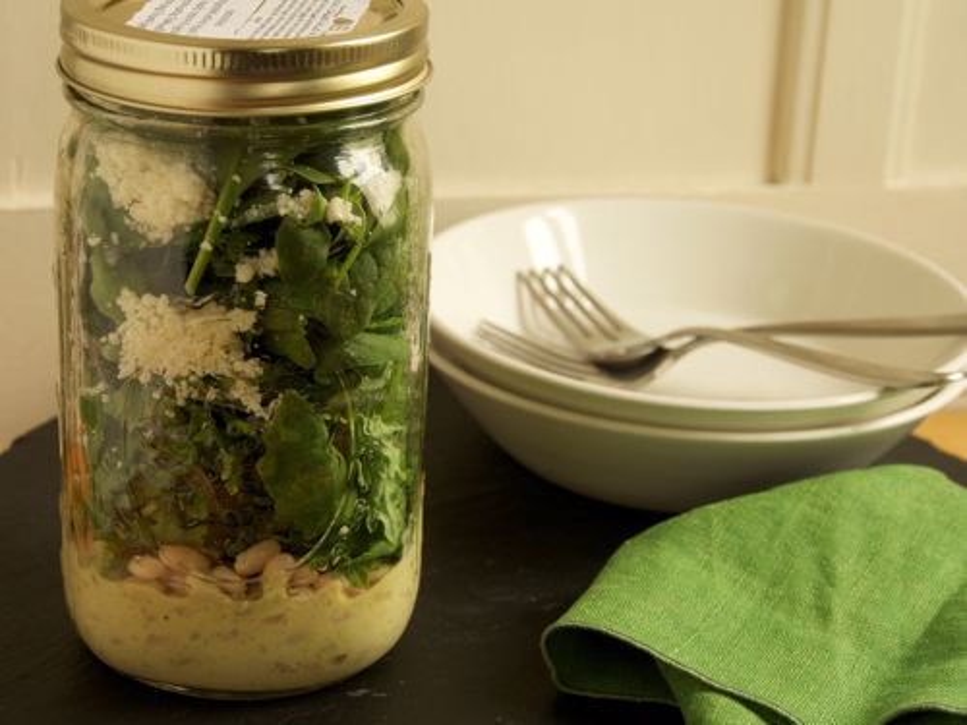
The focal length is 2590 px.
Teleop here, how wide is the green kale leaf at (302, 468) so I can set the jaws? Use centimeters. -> Just about 2.2 cm.
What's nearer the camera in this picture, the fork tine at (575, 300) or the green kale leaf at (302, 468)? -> The green kale leaf is closer to the camera.
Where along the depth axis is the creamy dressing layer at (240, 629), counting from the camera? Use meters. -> Close to 0.695 m.
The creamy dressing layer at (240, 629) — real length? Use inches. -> My estimate is 3.5 in.
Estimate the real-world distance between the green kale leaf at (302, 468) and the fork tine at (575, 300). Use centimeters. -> I'd say 27.3 cm.
